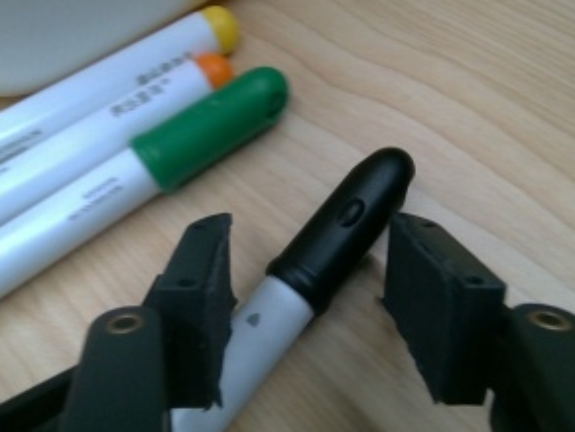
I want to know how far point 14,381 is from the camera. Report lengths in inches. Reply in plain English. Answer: From the lens, point 14,381 is about 4.1 inches away.
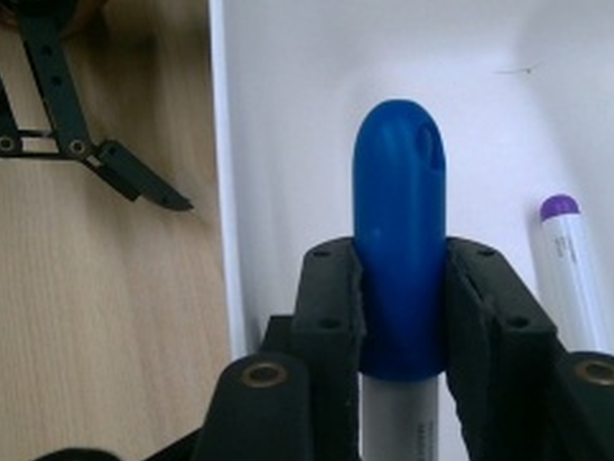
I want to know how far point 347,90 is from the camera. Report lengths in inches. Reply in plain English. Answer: From the lens, point 347,90 is about 9.7 inches away.
